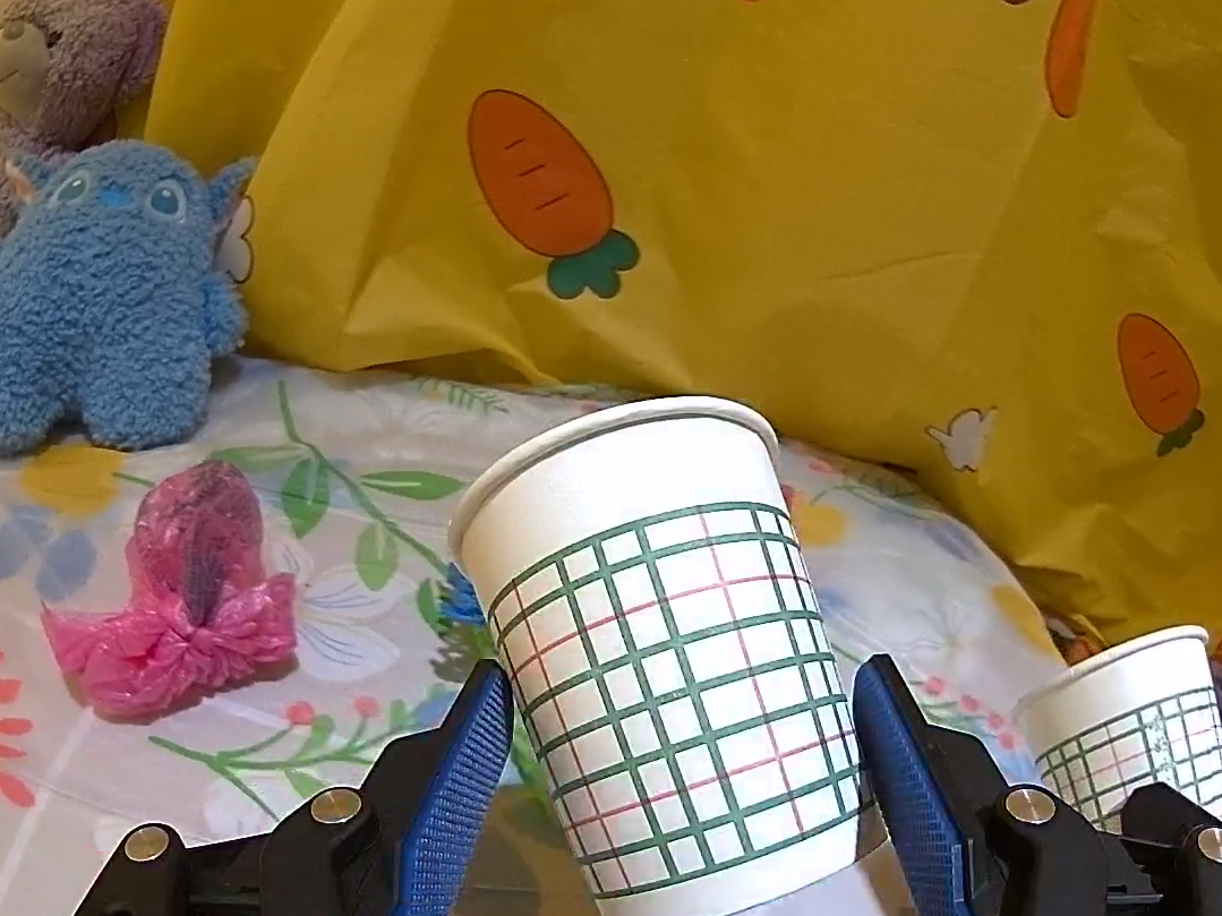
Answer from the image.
[request] the white paper cup at [668, 642], width
[metres]
[reply] 0.051 meters wide.
[request] Of the crumpled pink plastic bag at [181, 608] and the yellow carrot-print curtain at [862, 121], which lies nearer to the camera?
[reply] The closer one is the crumpled pink plastic bag.
